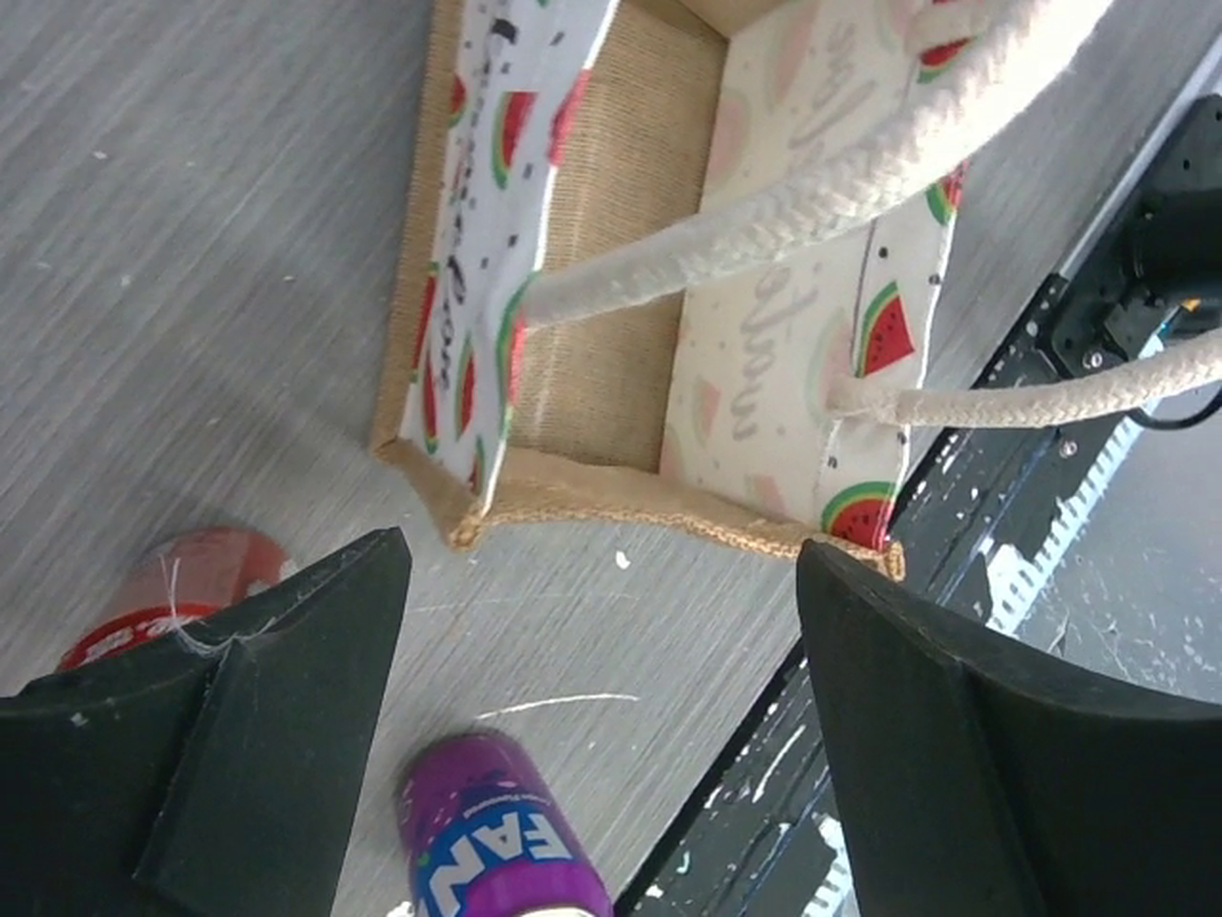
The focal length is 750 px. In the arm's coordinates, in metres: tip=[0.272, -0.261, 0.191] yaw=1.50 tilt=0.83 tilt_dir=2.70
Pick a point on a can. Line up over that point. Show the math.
Can: at (489, 845)
Going straight down, the gripper lands at: (541, 510)
Gap right in the picture ≈ -0.001 m
Gap up in the picture ≈ -0.129 m
Picture right, in the arm's axes = (cos(yaw), sin(yaw)) = (cos(1.50), sin(1.50)) = (0.071, 0.997)
Picture up, in the arm's axes = (-sin(yaw), cos(yaw)) = (-0.997, 0.071)
Move = gap right × picture right + gap up × picture up = -0.001 × (0.071, 0.997) + (-0.129) × (-0.997, 0.071) = (0.129, -0.010) m
Goal = tip + move = (0.272, -0.261) + (0.129, -0.010) = (0.401, -0.271) m
Distance to move = √(0.129² + (-0.010)²) = 0.129 m
Lined up already (within 0.02 m)? 0.129 ≥ 0.02, so no
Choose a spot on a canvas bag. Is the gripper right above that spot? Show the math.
Canvas bag: at (592, 377)
Going straight down, the gripper lands at: (541, 510)
Gap right in the picture ≈ 0.065 m
Gap up in the picture ≈ 0.032 m
Picture right, in the arm's axes = (cos(yaw), sin(yaw)) = (cos(1.50), sin(1.50)) = (0.071, 0.997)
Picture up, in the arm's axes = (-sin(yaw), cos(yaw)) = (-0.997, 0.071)
Move = gap right × picture right + gap up × picture up = 0.065 × (0.071, 0.997) + 0.032 × (-0.997, 0.071) = (-0.027, 0.067) m
Goal = tip + move = (0.272, -0.261) + (-0.027, 0.067) = (0.245, -0.194) m
Distance to move = √((-0.027)² + 0.067²) = 0.072 m
Lined up (within 0.02 m)? 0.072 ≥ 0.02, so no
